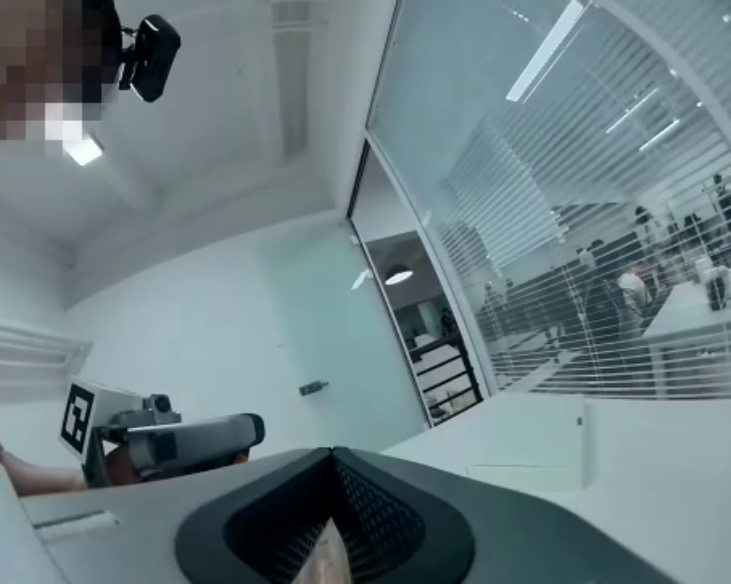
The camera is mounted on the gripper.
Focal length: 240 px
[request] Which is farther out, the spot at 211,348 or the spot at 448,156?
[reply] the spot at 211,348
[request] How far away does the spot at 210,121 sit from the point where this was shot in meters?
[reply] ~1.71 m
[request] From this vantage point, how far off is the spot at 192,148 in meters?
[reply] ~1.83 m
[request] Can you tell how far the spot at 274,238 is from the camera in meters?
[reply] ~2.02 m
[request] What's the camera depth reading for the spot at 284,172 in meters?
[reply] ~2.30 m
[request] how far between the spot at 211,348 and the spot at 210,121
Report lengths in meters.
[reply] ~1.99 m
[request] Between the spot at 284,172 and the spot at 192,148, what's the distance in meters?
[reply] ~0.92 m
